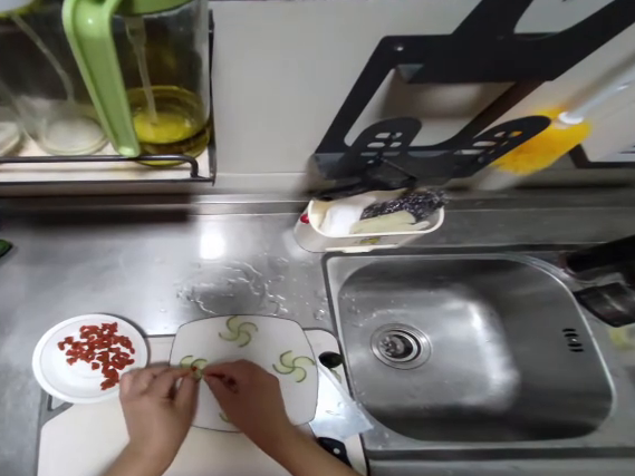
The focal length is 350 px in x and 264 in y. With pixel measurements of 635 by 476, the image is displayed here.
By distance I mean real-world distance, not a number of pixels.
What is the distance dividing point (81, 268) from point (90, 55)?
423 millimetres

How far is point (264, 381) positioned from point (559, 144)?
0.430m

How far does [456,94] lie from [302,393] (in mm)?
444

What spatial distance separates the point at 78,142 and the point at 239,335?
1.135 feet

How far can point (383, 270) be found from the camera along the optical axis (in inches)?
29.83

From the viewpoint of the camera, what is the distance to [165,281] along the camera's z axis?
475 mm

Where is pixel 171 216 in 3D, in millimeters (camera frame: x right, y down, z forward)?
(-225, -49, 535)

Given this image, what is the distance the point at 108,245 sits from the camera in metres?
0.483

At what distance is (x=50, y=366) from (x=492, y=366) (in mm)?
762

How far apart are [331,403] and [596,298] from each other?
0.312m

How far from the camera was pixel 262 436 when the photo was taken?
0.320 metres

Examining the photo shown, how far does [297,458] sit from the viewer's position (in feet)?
1.001

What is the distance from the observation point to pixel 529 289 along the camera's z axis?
29.21 inches

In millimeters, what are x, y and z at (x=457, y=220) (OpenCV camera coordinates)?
(197, -28, 653)

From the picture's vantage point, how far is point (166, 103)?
0.843 feet

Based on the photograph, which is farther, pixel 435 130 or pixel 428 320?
pixel 428 320

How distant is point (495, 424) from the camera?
2.244 ft

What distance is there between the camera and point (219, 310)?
477mm

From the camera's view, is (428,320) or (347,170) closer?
(347,170)

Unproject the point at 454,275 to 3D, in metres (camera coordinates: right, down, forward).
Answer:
(0.243, 0.102, 0.792)
